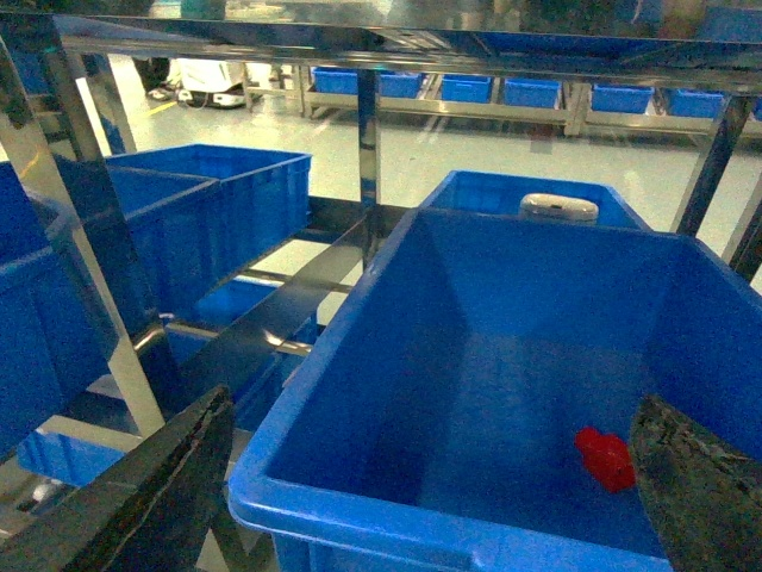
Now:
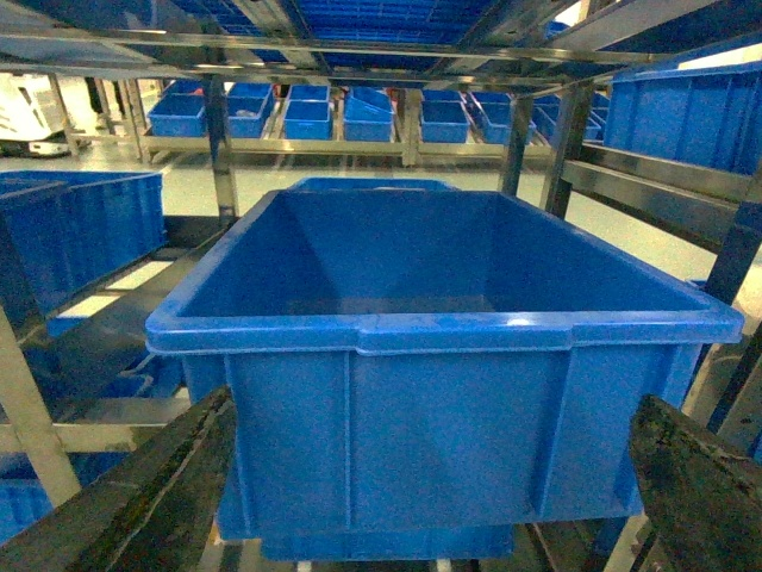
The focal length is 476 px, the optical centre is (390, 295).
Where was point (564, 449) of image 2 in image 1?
out of view
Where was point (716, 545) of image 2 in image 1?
on the gripper
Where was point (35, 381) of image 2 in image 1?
[160, 411]
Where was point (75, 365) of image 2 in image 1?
[200, 386]
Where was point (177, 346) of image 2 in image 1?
[260, 521]
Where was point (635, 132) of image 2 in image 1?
out of view
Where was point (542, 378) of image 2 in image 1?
out of view
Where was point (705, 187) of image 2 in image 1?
out of view
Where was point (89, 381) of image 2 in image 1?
hidden
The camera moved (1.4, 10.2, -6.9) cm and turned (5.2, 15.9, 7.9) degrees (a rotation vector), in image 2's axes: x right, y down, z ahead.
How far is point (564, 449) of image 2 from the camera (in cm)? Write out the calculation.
In image 1: out of view, so can't triangulate
Depth: about 30.6 cm
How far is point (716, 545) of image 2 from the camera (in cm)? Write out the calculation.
In image 1: it moves with the camera, so can't triangulate
Depth: about 7.6 cm
